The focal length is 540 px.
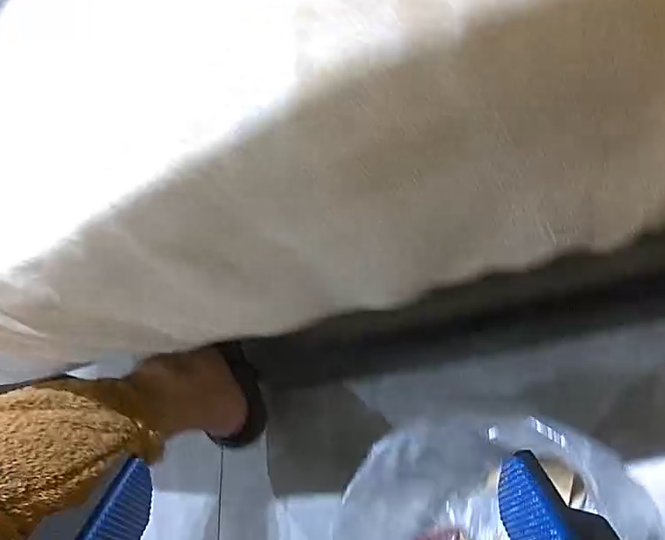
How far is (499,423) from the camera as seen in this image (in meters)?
0.378

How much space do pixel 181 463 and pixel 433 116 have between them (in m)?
0.757

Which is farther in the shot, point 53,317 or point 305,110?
point 53,317

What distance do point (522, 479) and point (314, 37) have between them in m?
0.143

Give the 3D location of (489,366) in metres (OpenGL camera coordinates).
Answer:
(0.168, -0.100, -0.553)

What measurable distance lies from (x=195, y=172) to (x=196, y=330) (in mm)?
156

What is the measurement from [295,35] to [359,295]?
0.158 metres

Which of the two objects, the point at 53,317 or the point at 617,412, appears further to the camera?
the point at 617,412

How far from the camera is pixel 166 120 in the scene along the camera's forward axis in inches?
8.01

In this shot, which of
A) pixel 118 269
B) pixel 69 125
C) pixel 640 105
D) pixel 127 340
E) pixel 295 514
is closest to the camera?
pixel 640 105

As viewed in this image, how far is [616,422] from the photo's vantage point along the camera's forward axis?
17.82 inches

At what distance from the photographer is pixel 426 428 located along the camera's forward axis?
0.406 meters

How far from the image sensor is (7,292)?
31.2cm

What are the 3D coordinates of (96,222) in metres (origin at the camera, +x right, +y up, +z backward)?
(-0.112, 0.025, -0.242)

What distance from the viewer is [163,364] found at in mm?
543

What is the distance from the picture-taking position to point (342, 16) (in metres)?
0.160

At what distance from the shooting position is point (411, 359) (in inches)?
24.23

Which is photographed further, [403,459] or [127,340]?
[403,459]

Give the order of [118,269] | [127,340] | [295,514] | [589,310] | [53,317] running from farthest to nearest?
[295,514], [589,310], [127,340], [53,317], [118,269]

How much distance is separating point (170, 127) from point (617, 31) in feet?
0.538

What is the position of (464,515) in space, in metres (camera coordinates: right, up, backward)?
(0.134, -0.244, -0.493)

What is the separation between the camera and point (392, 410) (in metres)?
0.608

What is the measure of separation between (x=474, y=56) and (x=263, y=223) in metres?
0.117
